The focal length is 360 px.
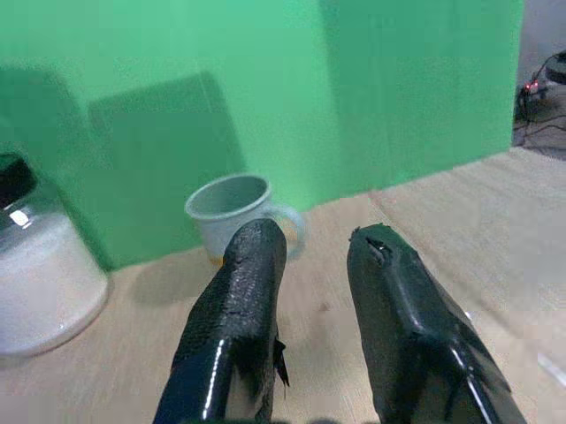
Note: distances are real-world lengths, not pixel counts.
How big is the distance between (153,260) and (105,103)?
0.182 m

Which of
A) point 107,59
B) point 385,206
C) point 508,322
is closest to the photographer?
point 508,322

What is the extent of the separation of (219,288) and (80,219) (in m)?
0.386

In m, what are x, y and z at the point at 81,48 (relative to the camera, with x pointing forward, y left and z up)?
(0.327, 0.187, 0.149)

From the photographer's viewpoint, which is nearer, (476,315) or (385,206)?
(476,315)

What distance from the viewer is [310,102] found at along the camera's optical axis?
393 millimetres

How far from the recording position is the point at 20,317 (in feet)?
1.051

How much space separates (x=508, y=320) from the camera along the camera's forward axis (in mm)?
264

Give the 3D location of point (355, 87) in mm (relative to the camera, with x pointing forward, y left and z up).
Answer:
(398, -75, 136)

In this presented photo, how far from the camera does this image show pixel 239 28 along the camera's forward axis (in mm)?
346

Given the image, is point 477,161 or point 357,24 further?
point 477,161

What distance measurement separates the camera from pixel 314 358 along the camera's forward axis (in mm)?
265

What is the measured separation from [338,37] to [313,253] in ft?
0.739

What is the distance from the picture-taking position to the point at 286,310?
0.314 metres

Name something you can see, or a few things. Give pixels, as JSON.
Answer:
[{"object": "mug", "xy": [233, 212]}]

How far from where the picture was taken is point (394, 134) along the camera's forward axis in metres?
0.435

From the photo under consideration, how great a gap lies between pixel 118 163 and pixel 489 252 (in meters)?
0.376

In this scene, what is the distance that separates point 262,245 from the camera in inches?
3.04
